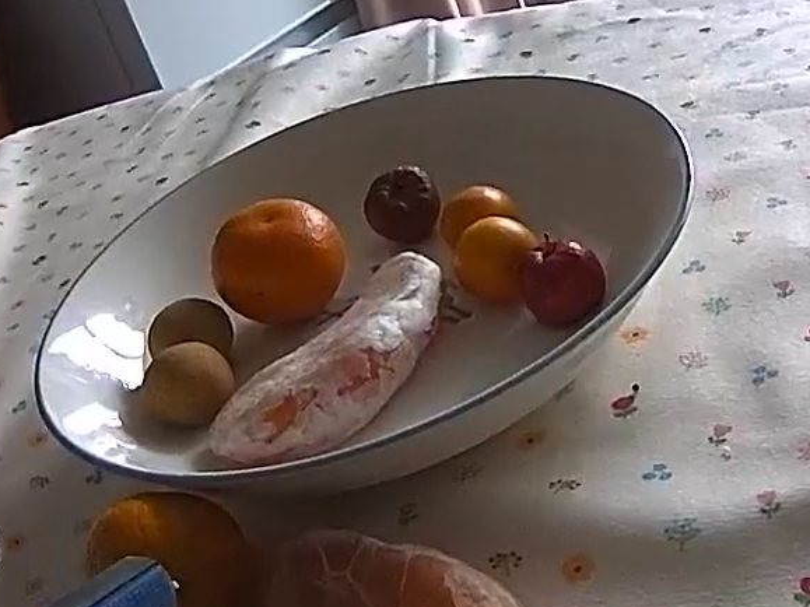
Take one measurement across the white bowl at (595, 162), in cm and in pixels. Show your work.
True size ≈ 19.8 cm
Opposite edges: (47, 422), (690, 165)
Size in pixels = √((690 - 47)² + (422 - 165)²) = 692 px
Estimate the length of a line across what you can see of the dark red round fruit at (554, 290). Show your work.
True size ≈ 2.4 cm
Opposite edges: (531, 313), (592, 253)
Size in pixels = √((592 - 531)² + (313 - 253)²) = 86 px
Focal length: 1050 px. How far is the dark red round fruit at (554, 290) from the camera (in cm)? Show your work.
Distance = focal length · true size / size in pixels = 1050 · 2.4 / 86 = 29.3 cm
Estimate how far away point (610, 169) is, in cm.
32.8
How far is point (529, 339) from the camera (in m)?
0.301
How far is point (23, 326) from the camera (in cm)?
41.4
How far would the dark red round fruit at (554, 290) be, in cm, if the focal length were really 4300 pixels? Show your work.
Distance = focal length · true size / size in pixels = 4300 · 2.4 / 86 = 120.0 cm
